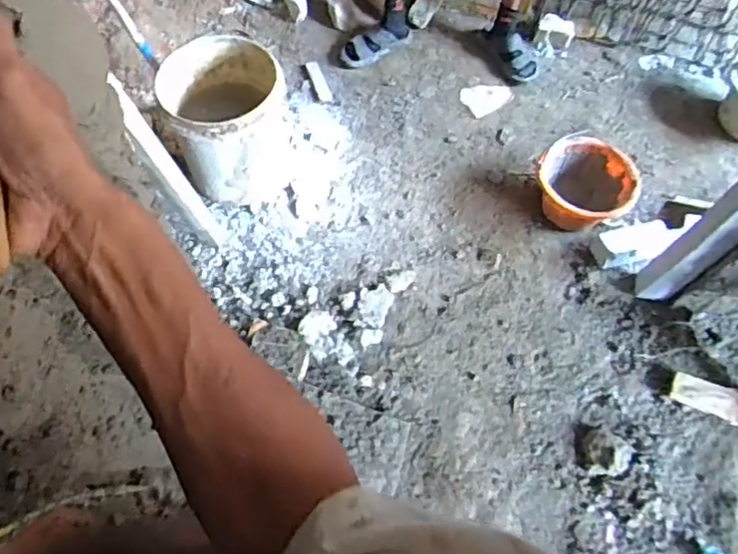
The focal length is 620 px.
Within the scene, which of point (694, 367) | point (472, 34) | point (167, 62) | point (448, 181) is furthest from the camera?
point (472, 34)

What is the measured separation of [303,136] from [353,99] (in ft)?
0.739

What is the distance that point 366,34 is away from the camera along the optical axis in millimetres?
1984

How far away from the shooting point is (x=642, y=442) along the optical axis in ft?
5.137

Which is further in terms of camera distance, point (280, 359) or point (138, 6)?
point (138, 6)

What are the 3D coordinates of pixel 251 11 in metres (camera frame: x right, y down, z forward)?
(-0.414, -0.934, 2.037)

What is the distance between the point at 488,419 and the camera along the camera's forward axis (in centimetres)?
158.5

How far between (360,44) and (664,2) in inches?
42.21

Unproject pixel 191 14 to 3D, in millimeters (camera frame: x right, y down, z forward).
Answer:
(-622, -919, 2013)

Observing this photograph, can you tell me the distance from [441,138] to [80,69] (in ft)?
4.908

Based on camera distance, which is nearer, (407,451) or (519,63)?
(407,451)

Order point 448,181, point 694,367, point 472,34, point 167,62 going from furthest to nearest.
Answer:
point 472,34 > point 448,181 > point 694,367 > point 167,62

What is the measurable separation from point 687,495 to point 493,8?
1506 millimetres

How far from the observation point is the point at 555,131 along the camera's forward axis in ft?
6.275

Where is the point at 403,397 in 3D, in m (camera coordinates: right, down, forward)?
(0.078, 0.284, 1.571)

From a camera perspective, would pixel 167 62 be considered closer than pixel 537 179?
Yes

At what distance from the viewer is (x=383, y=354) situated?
160.1cm

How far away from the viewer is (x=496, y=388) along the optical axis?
1.615 m

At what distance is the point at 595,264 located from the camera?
1754 mm

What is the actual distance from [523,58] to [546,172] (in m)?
0.461

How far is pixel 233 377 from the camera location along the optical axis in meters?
0.329

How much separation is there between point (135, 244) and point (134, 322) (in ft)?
0.136

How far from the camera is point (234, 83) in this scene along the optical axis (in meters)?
1.609
